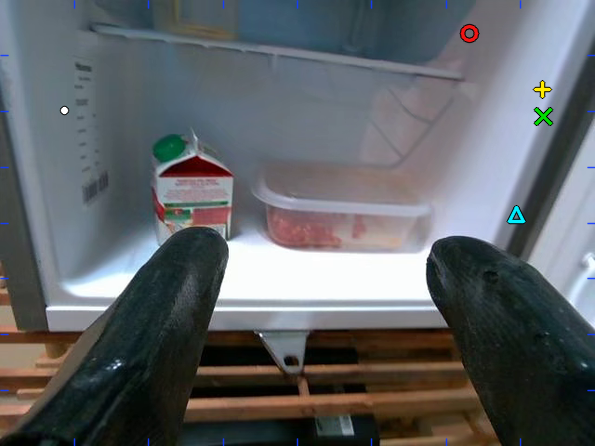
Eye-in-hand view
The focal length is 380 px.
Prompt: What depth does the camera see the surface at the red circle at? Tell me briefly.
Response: Its depth is about 36.8cm.

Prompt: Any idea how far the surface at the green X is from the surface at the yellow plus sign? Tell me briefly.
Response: Best guess: 2.1cm.

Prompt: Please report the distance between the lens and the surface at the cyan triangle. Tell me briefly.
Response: I'd estimate 31.0cm.

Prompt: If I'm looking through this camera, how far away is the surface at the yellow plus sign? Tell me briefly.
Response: 28.4cm, roughly.

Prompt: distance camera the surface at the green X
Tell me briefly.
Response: Somewhere near 28.3cm.

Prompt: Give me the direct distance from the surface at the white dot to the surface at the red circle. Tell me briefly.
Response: 36.5cm

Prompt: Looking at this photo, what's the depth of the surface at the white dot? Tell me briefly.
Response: Close to 26.2cm.

